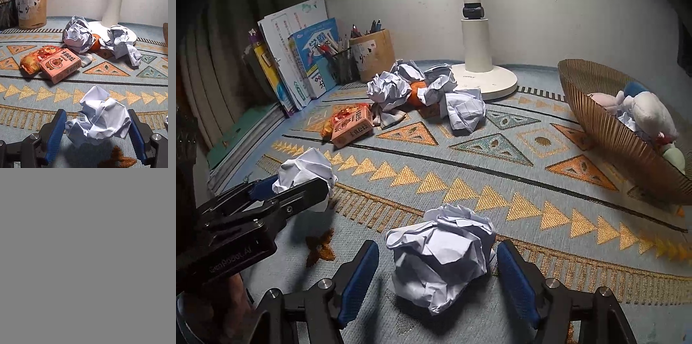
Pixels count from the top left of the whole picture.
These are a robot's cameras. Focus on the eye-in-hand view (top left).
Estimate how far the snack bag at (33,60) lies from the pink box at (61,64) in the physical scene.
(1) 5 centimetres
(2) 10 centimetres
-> 1
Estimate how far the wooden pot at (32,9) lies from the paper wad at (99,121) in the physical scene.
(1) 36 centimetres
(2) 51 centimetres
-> 1
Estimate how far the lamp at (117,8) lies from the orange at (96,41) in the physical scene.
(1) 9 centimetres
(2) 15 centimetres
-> 2
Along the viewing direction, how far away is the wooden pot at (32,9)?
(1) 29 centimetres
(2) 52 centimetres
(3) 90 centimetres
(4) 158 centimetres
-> 1
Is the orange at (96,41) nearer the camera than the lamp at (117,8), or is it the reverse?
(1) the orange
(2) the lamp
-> 1
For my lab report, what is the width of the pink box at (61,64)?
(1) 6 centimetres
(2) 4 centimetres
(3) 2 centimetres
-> 1
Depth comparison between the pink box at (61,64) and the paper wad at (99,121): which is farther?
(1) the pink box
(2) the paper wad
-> 1
